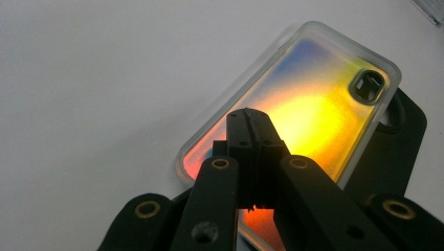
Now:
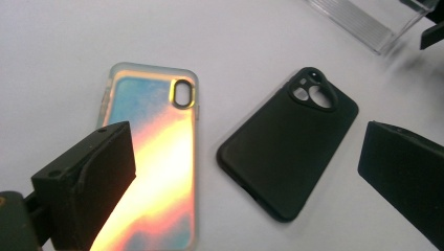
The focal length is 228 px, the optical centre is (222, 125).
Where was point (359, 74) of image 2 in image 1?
[418, 60]
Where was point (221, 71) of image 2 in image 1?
[240, 70]
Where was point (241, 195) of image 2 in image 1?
out of view
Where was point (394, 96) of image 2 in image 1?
out of view
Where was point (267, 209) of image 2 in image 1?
out of view
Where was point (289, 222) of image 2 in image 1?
out of view
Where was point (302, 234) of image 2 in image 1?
out of view
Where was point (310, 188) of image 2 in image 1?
out of view
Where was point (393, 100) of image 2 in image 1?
out of view
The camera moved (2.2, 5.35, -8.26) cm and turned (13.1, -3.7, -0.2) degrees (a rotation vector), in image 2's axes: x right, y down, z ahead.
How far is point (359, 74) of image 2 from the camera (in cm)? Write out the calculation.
Match in image 1: (418, 60)
Lens distortion: small
Without the rotation = (418, 60) rotated by (-13.1, 3.7, 0.2) degrees = (437, 112)
Shift in x = 437 − 359 = 78 px
Pixels from centre = 437 − 222 = 215 px
Depth = (focal length × move right − pixels from centre × move ahead) / shift = (228 × 2.2 − 215 × (-8.26)) / 78 = (501.6 − (-1775.9)) / 78 = 2277.5 / 78 = 29.2 cm
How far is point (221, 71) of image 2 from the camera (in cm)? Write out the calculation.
Match in image 1: (240, 70)
Lens distortion: small
Without the rotation = (240, 70) rotated by (-13.1, 3.7, 0.2) degrees = (254, 123)
Shift in y = 123 − 71 = 52 px
Pixels from centre = 123 − 125 = -2 px
Depth = (focal length × move down − pixels from centre × move ahead) / shift = (228 × 5.35 − (-2) × (-8.26)) / 52 = (1219.8 − 16.52) / 52 = 1203.28 / 52 = 23.1 cm
